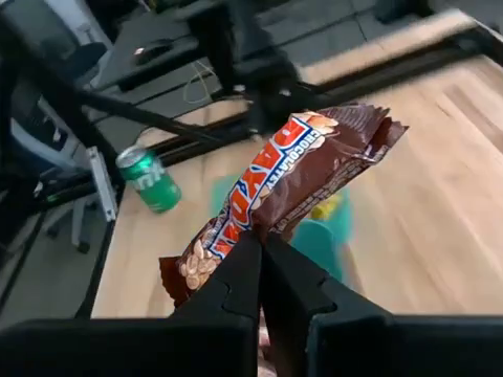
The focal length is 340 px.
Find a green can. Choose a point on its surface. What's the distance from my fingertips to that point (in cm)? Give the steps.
Where the fingertips would meet: at (263, 246), depth ~ 10.9 cm
Green can: at (141, 169), depth ~ 55.5 cm
Ahead = object depth - fingertip depth = 55.5 - 10.9 = 44.6 cm
Right of the fingertips ~ -15.5 cm
Down from the fingertips ~ -5.0 cm
Distance = sqrt(ahead**2 + right**2 + down**2) = sqrt(44.6**2 + (-15.5)**2 + (-5.0)**2) = 47.5 cm
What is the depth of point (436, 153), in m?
0.48
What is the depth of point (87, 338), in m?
0.04
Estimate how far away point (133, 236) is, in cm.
61.8
